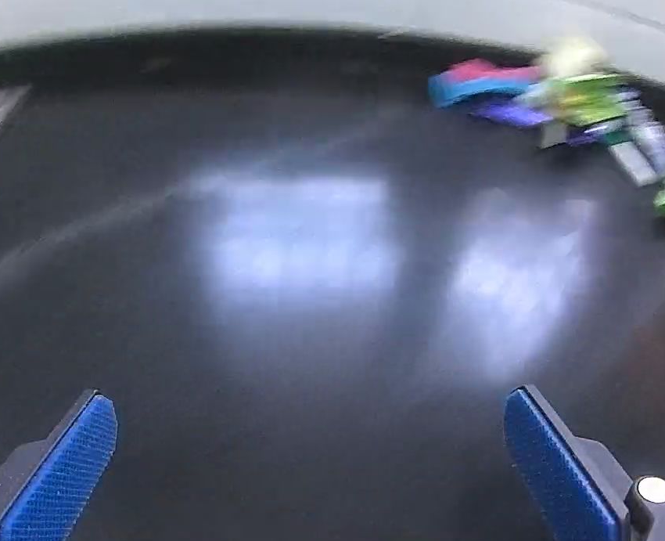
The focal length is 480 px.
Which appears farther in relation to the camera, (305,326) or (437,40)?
(437,40)

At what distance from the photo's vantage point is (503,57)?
0.46m

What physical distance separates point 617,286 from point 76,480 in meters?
0.35

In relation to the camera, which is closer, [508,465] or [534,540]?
[534,540]

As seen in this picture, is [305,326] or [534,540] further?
[305,326]

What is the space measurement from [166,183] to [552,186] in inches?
12.43

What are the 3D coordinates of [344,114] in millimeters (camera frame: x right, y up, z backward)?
(12, 139, -415)

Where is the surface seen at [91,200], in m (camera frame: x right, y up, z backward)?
(-0.182, 0.052, -0.328)

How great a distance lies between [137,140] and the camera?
14.85 inches

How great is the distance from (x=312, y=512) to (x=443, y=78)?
1.287 feet

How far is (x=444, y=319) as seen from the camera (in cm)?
28.5

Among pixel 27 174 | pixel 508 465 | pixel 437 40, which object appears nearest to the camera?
pixel 508 465

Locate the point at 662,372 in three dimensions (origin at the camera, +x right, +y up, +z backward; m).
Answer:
(0.226, -0.070, -0.267)

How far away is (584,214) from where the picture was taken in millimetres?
359

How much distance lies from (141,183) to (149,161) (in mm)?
28

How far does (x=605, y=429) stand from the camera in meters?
0.24

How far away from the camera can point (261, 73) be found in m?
0.46

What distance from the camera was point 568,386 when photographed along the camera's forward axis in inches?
10.24

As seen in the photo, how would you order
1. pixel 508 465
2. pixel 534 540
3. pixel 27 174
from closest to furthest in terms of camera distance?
pixel 534 540 → pixel 508 465 → pixel 27 174

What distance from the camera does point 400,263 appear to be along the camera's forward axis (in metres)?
0.31

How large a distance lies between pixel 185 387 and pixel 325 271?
0.371 ft

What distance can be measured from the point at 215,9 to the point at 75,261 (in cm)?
30.2

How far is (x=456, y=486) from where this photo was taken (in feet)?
0.73
